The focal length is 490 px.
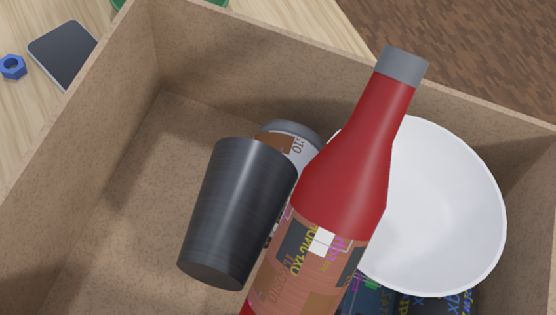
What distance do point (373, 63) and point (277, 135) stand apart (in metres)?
0.120

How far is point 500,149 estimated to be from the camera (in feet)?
1.536

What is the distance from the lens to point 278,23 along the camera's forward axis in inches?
25.74

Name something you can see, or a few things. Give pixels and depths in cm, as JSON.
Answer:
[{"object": "cup", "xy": [235, 211], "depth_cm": 37.0}, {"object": "nut", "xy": [11, 62], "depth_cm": 57.2}, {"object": "bottle", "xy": [337, 200], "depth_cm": 29.5}, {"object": "bowl", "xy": [436, 216], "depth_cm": 42.4}]

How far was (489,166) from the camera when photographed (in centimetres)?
49.8

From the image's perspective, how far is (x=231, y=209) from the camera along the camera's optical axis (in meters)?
0.370

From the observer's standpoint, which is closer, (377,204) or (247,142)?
(377,204)

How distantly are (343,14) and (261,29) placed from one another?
27.6 cm

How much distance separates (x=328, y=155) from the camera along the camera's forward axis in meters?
0.306

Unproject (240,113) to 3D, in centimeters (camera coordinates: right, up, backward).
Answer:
(-4.4, 5.2, -57.3)

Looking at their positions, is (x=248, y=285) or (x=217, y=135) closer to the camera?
(x=248, y=285)

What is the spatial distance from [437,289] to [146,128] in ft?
1.177

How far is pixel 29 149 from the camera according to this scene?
1.170ft

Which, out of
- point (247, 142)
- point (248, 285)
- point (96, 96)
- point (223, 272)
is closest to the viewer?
point (223, 272)

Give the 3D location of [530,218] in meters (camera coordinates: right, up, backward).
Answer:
(0.218, -0.053, -0.422)

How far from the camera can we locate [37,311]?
46.0 cm

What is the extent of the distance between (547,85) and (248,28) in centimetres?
132.5

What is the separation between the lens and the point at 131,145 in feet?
1.801
